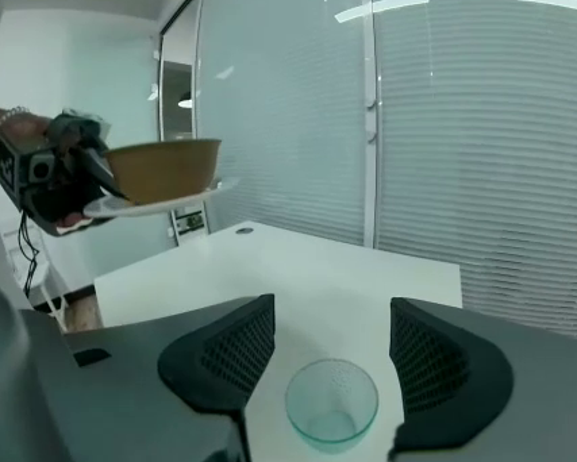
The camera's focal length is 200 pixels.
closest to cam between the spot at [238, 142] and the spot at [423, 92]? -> the spot at [423, 92]
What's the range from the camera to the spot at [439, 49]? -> 31.4 centimeters
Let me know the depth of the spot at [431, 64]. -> 34.6 centimeters
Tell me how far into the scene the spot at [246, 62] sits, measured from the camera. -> 77.5 centimeters
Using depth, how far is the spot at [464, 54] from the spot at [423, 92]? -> 16.0 centimeters
